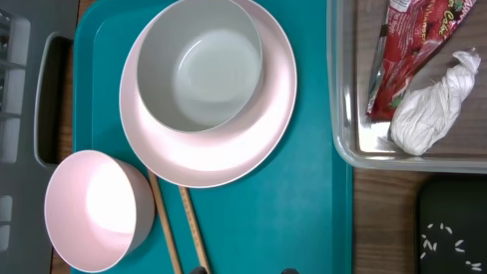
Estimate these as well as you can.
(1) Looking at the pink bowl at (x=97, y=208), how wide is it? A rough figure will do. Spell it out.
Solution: Twelve centimetres
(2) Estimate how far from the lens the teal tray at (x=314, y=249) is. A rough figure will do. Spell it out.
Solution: Twenty-nine centimetres
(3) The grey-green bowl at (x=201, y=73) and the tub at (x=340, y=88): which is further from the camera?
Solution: The grey-green bowl
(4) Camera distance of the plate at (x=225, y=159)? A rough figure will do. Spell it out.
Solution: Thirty-one centimetres
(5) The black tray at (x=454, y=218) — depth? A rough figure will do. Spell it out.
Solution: Twenty-five centimetres
